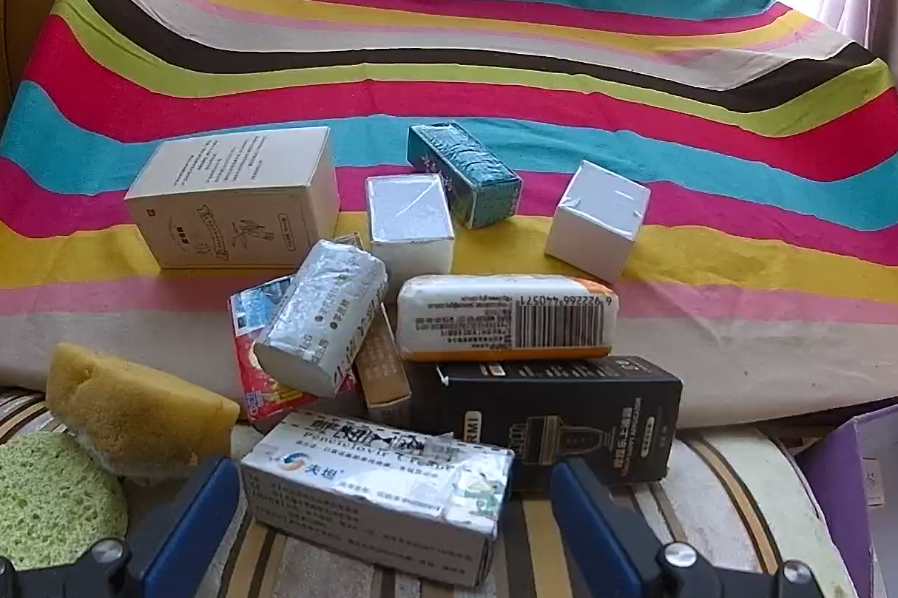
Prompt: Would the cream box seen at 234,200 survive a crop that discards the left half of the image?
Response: No

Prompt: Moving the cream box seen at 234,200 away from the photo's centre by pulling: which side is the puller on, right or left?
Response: Left

